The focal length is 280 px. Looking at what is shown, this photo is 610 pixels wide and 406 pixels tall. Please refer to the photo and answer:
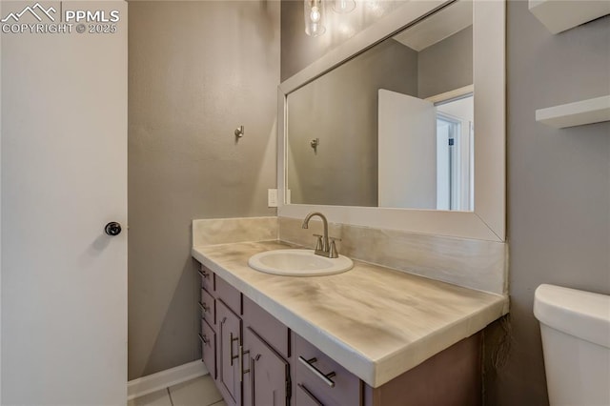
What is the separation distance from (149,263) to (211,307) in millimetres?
425

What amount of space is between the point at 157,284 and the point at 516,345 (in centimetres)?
160

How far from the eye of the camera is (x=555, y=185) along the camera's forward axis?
73 cm

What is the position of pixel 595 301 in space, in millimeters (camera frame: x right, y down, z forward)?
(638, 217, 613)

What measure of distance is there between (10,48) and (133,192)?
0.71 metres

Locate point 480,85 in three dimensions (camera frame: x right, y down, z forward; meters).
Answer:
(0.55, -0.37, 0.87)

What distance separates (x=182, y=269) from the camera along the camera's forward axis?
5.28 feet

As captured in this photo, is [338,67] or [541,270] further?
[338,67]

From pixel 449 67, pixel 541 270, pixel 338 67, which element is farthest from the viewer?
pixel 338 67

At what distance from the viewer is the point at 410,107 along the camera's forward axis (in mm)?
1151

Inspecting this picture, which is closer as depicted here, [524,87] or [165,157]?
[524,87]

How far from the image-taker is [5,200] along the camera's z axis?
108 centimetres

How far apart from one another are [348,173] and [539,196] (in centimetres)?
84

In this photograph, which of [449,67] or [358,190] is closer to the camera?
[449,67]

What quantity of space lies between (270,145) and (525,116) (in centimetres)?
142

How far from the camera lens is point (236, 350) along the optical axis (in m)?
1.15

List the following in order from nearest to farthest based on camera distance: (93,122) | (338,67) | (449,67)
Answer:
(449,67), (93,122), (338,67)

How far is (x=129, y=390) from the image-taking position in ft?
4.78

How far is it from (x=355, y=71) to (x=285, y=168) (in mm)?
743

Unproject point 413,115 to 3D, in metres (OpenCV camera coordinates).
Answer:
(0.44, -0.36, 1.15)

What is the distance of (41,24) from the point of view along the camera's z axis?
1.14m

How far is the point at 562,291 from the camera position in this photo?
0.69 meters

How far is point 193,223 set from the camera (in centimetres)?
162
